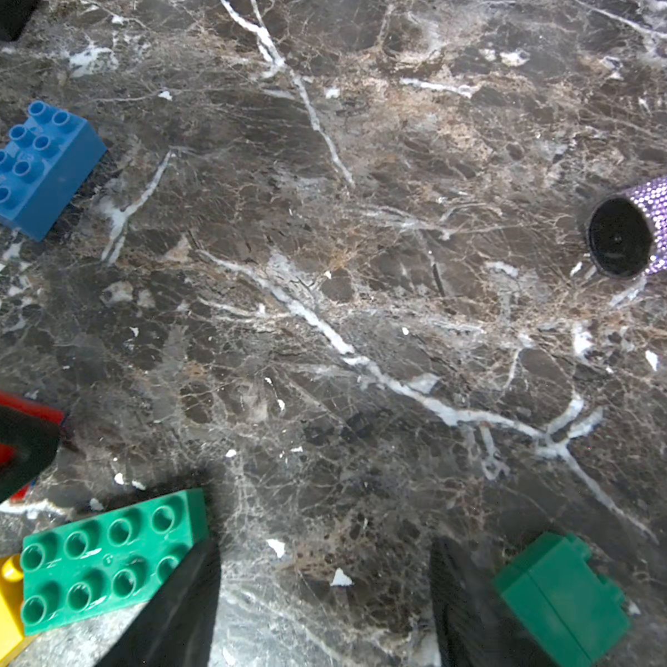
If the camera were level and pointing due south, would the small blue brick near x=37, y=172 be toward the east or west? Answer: East
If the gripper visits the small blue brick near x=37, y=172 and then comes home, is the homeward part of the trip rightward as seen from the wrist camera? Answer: Yes
